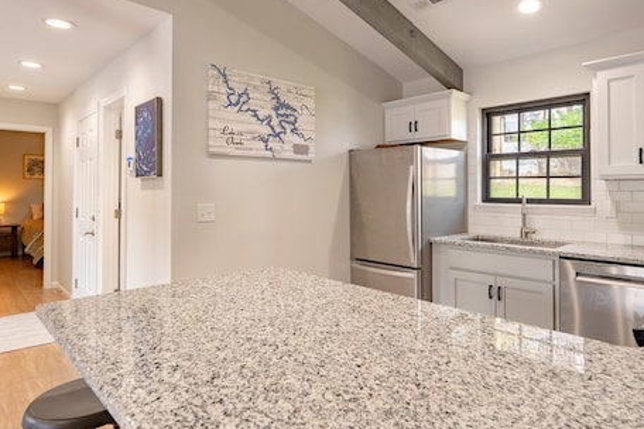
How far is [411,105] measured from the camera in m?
3.82

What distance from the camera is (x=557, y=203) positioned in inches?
130

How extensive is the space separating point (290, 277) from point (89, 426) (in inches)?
27.7

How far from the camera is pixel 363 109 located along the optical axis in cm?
389

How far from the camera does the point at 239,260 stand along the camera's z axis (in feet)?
10.2

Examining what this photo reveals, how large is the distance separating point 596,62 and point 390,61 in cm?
174

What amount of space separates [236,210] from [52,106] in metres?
4.03

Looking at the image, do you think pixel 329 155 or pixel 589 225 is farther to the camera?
pixel 329 155

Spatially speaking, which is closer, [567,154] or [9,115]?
[567,154]

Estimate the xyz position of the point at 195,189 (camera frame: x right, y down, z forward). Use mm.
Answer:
(-829, -173, 2883)

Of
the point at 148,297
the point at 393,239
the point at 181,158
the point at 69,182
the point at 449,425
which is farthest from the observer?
the point at 69,182

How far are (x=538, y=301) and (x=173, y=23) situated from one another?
9.90 ft

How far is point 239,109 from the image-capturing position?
3.04 metres

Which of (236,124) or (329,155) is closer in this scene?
(236,124)

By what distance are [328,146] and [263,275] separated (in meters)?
2.18

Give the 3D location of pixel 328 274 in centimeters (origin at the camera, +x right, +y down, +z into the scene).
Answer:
(6, 50, 365)

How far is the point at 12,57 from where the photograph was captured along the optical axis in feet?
12.0

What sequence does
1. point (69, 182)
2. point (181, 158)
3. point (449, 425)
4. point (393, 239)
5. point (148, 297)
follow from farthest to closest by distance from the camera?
point (69, 182)
point (393, 239)
point (181, 158)
point (148, 297)
point (449, 425)

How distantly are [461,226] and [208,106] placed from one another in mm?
2333

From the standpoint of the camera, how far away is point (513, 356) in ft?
2.62

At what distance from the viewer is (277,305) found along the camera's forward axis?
1213 mm

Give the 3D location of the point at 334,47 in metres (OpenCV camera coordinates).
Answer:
(0.11, -1.46, 3.61)

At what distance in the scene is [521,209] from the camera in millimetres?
3409
